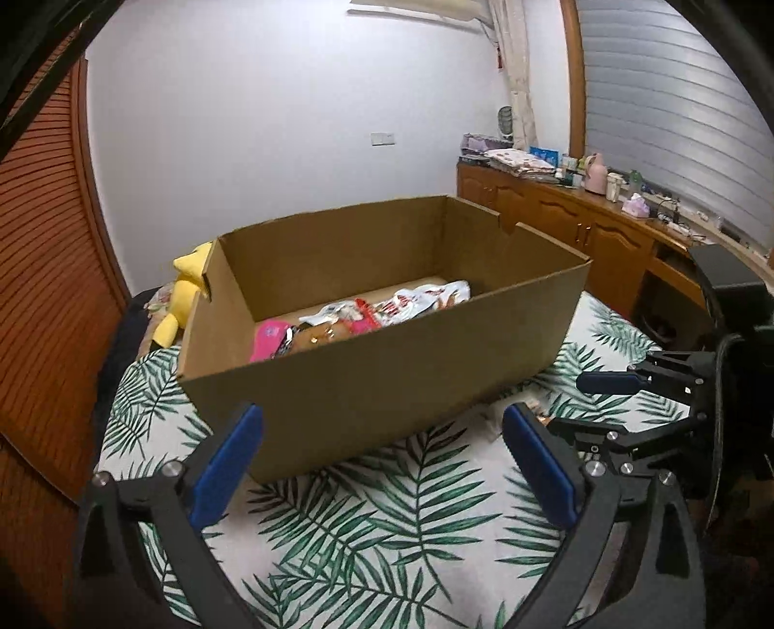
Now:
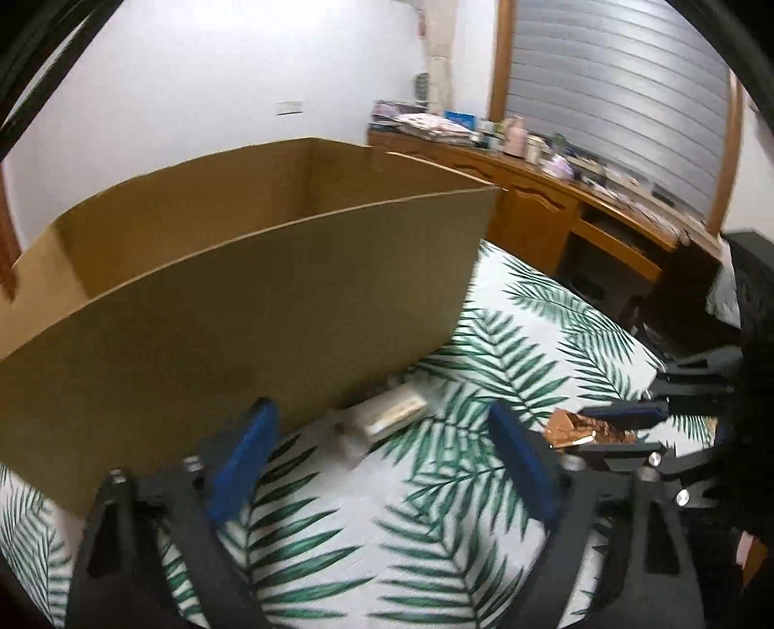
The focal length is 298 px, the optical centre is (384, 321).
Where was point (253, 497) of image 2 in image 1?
[422, 461]
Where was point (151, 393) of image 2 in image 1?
[400, 379]
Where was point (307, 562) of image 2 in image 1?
[459, 503]
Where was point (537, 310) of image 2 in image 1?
[612, 346]
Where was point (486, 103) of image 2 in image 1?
[567, 137]
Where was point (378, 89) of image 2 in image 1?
[464, 119]
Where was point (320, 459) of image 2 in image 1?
[470, 436]
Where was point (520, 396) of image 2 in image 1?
[597, 405]
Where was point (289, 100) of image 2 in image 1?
[382, 131]
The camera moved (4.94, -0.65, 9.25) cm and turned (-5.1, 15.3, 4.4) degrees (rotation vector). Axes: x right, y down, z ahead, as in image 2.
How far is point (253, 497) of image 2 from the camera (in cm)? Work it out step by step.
Match in image 1: (422, 461)
Lens distortion: too large to triangulate
Depth ~ 12.7 cm
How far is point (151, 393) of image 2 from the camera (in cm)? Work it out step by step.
Match in image 1: (400, 379)
Lens distortion: too large to triangulate
Depth ~ 8.0 cm
